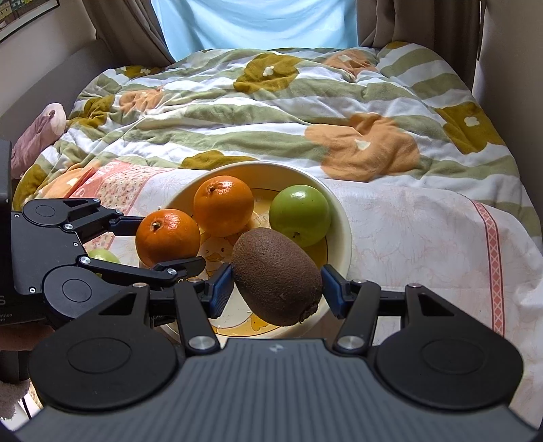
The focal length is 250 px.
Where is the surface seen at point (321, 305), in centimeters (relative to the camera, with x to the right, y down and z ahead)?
(3.1, 6.4, 15.9)

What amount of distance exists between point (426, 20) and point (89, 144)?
1518 mm

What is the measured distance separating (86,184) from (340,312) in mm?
483

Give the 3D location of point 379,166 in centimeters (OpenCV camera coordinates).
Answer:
(23.8, -9.6, 53.3)

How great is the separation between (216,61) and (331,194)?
1.060 m

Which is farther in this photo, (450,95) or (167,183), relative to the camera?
(450,95)

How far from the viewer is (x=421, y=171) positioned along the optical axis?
50.8 cm

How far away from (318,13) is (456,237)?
134.1cm

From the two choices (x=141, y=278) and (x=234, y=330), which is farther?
(x=234, y=330)

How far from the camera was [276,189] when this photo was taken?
28.2 centimetres

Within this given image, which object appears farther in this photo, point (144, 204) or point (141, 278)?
point (144, 204)

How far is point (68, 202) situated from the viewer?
0.540 ft

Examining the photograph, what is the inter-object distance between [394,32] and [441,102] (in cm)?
40.9

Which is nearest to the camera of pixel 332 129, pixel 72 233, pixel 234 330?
pixel 72 233

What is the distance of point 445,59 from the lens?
84.6cm

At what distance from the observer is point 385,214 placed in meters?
0.253

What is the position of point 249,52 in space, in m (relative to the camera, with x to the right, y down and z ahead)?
(-0.107, -0.661, 0.925)

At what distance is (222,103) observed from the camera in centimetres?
77.6

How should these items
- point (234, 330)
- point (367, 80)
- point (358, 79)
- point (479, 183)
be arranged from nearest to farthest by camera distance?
point (234, 330) < point (479, 183) < point (367, 80) < point (358, 79)

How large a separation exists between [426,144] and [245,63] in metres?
0.755

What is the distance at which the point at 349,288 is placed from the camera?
0.101 meters

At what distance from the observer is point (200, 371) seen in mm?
46

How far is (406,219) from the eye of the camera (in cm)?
24.4
